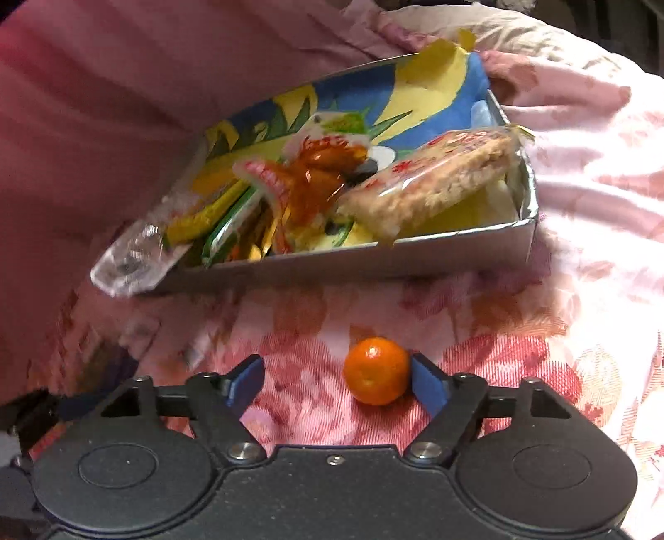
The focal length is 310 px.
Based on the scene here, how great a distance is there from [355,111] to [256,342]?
0.788 feet

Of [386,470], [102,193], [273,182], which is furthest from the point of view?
[102,193]

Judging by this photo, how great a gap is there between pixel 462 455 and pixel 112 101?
564 mm

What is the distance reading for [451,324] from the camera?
0.505 feet

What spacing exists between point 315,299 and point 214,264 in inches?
2.66

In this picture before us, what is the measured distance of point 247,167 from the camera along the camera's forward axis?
0.159 meters

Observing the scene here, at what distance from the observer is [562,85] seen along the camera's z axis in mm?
162

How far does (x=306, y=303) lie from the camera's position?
19.1 centimetres

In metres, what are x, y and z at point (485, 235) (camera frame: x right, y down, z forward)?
(0.067, -0.023, 0.125)

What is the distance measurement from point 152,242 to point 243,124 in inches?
8.20

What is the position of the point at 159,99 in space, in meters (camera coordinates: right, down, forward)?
(-0.268, -0.286, 0.353)

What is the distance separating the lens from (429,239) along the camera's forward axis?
0.439 feet

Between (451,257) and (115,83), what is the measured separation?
49.0 centimetres

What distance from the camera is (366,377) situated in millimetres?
139

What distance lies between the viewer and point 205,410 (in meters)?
0.073

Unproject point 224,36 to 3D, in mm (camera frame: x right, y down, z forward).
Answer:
(-169, -381, 336)

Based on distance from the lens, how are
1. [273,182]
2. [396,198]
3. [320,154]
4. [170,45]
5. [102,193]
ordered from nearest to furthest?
[396,198], [273,182], [320,154], [170,45], [102,193]

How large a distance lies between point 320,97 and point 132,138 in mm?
317

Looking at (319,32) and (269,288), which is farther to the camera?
(319,32)

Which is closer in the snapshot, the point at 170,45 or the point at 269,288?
the point at 269,288

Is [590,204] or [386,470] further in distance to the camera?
[590,204]

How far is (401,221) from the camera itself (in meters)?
0.135

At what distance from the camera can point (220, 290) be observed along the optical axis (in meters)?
0.222
